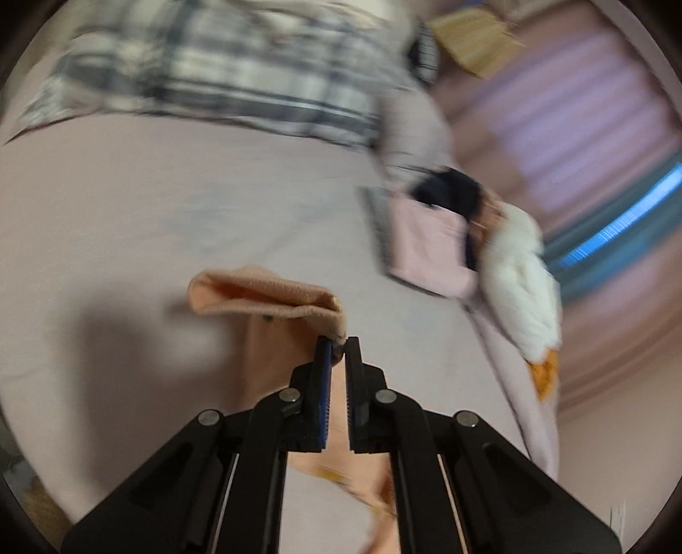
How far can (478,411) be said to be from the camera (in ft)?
1.52

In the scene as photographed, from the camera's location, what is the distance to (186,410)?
0.14m

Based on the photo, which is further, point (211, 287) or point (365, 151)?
point (365, 151)

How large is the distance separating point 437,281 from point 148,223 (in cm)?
44.6

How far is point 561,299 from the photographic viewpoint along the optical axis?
1.08 metres

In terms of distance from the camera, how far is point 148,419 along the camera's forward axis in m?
0.12

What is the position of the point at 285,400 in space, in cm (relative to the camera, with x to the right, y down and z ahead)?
(-1.7, 3.8, 7.4)

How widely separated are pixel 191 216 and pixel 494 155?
1459mm

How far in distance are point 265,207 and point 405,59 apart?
35.35 inches

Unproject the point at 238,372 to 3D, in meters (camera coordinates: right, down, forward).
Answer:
(-0.083, 0.076, 0.190)

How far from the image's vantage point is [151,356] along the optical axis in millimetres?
145

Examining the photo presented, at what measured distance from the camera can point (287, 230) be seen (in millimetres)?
310

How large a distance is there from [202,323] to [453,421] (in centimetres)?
19.1

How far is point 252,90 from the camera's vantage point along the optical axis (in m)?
0.27

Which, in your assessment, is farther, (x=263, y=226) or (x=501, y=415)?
(x=501, y=415)

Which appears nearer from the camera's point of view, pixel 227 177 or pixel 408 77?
pixel 227 177

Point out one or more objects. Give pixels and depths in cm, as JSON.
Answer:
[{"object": "plaid pillow", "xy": [213, 73], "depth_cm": 21.5}]

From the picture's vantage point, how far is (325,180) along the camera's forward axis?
0.44 m
